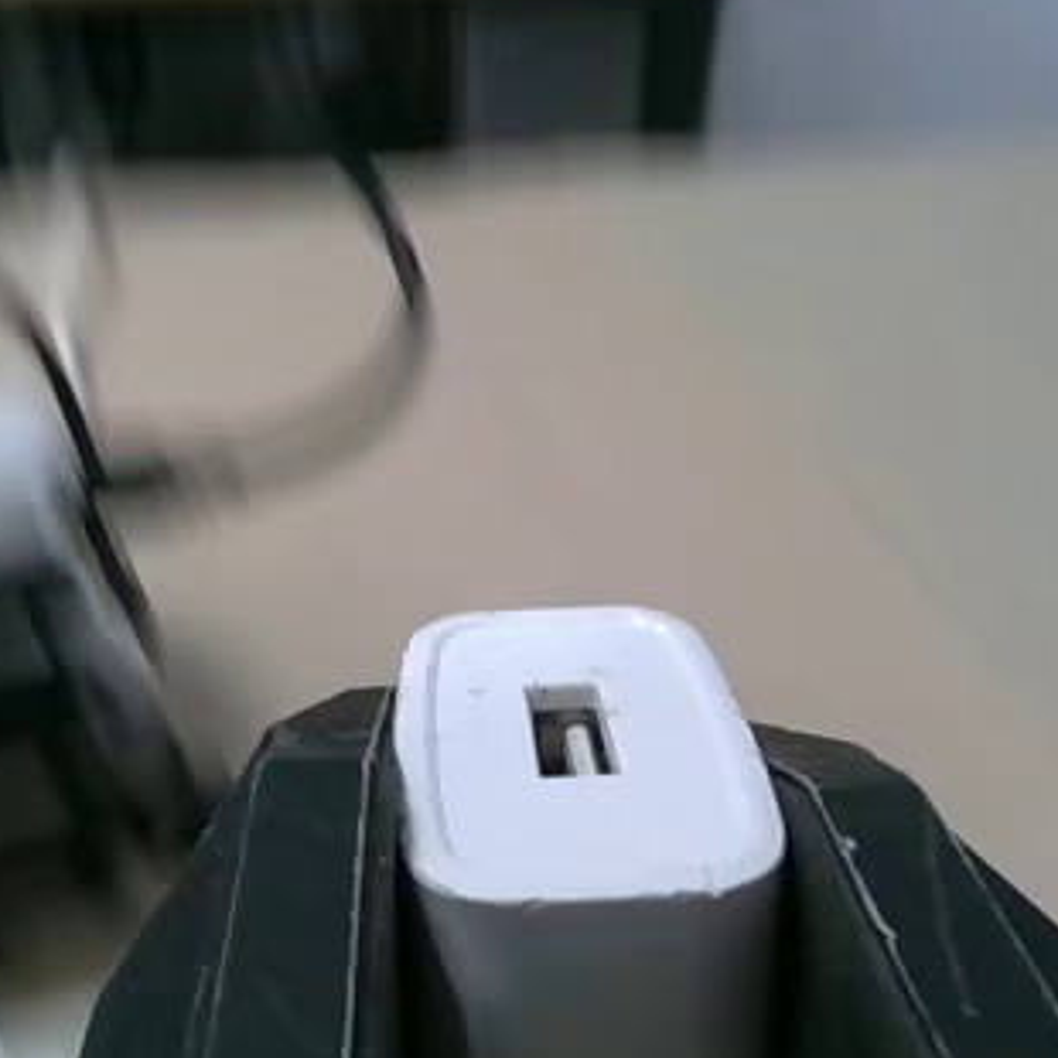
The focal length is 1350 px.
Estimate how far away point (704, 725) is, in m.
0.08
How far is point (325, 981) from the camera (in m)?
0.06
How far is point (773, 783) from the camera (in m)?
0.08
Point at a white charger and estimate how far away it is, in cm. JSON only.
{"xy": [585, 783], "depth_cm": 7.9}
